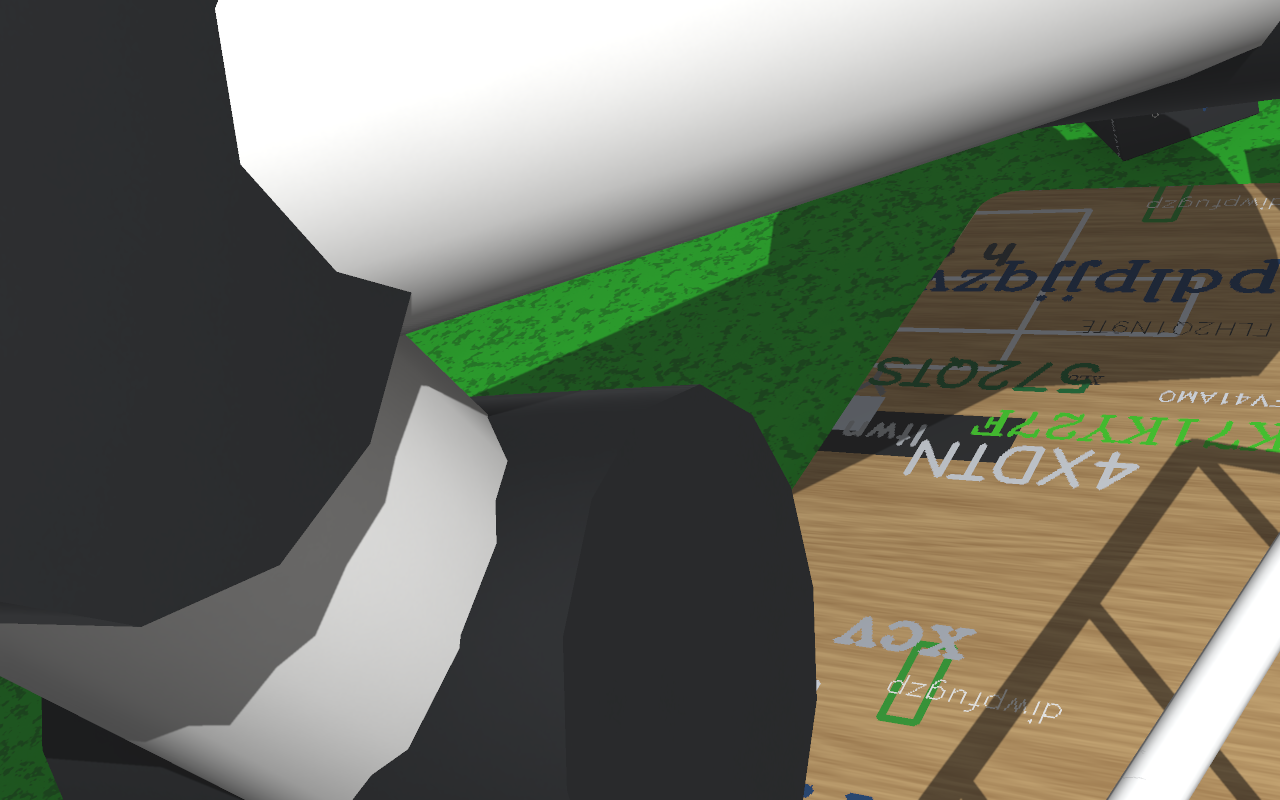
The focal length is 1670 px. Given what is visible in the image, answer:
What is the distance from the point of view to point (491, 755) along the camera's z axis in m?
0.26

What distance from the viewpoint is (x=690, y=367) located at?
0.70 metres

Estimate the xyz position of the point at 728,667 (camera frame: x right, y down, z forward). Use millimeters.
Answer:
(16, 49, 306)

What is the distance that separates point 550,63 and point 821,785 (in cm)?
31.3

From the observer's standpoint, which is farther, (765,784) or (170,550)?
(765,784)

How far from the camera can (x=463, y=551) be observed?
262 mm

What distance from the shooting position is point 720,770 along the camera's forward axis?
0.30 metres

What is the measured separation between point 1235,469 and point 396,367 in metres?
0.36

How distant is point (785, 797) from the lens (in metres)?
0.33

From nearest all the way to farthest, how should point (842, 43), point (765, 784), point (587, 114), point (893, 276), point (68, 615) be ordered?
point (68, 615) < point (587, 114) < point (842, 43) < point (765, 784) < point (893, 276)

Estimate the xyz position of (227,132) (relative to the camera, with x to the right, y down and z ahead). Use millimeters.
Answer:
(-48, -31, 193)

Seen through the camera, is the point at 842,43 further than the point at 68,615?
Yes

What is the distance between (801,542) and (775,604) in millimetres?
18

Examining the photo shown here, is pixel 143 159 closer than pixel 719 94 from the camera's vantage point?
Yes

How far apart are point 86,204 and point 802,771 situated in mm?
208

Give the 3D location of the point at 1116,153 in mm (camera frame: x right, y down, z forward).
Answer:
(209, -108, 731)

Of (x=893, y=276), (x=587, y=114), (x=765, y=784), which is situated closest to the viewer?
(x=587, y=114)

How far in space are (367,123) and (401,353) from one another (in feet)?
0.21

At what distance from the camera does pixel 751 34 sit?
231 millimetres

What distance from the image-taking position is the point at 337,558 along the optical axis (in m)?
0.24

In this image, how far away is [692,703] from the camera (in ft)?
0.96

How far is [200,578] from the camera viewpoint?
0.611 feet

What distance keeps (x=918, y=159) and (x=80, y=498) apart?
0.524 ft
